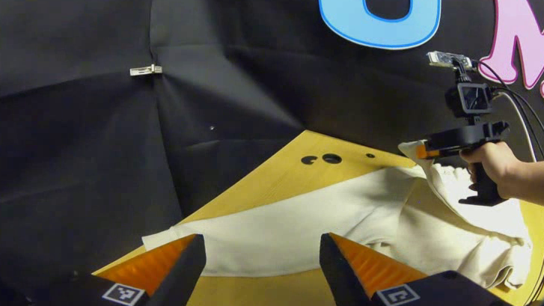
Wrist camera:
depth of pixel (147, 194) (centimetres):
72.7
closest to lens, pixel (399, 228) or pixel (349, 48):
pixel (399, 228)
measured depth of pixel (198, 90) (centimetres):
71.6
